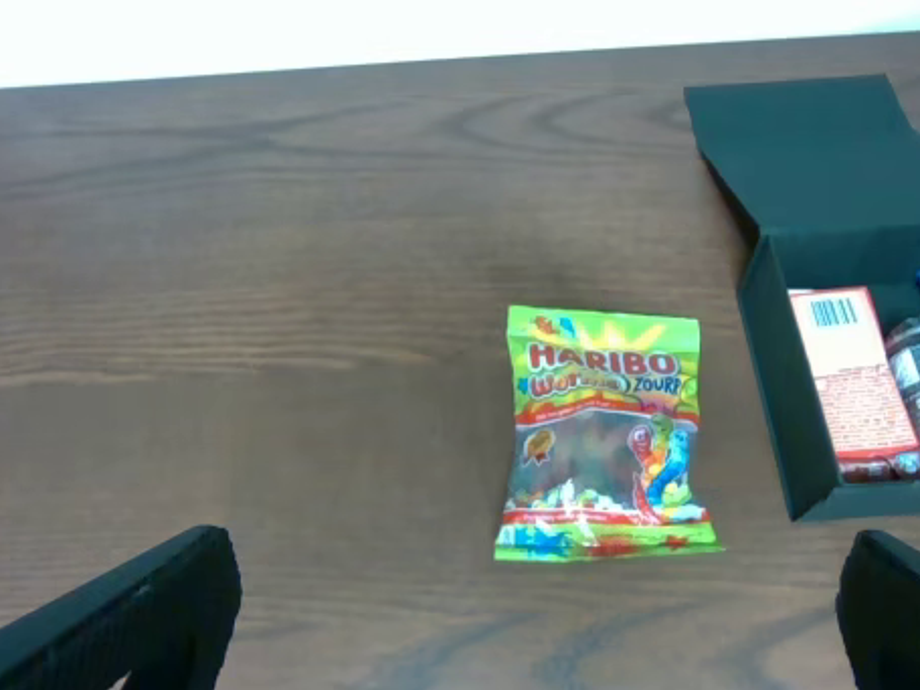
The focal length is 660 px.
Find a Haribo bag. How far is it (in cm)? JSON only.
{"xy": [601, 502], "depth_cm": 41.4}
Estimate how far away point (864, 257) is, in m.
0.48
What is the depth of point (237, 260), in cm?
55.5
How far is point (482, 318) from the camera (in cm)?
51.6
